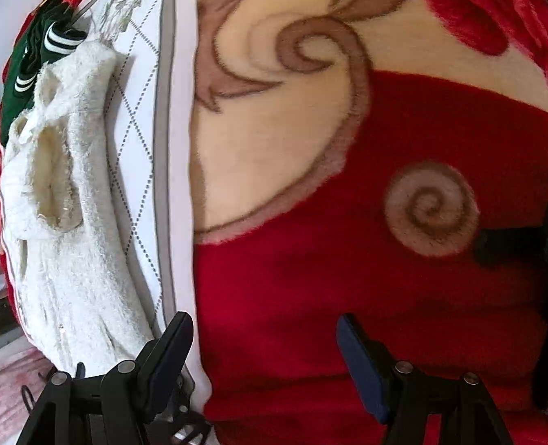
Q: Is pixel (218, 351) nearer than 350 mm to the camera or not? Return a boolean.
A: True
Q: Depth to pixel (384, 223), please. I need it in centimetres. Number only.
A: 11.9
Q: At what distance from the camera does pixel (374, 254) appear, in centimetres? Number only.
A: 12.1
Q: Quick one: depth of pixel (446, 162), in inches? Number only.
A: 4.0
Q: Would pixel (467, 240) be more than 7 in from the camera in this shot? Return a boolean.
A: False
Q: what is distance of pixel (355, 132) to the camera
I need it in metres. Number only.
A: 0.119
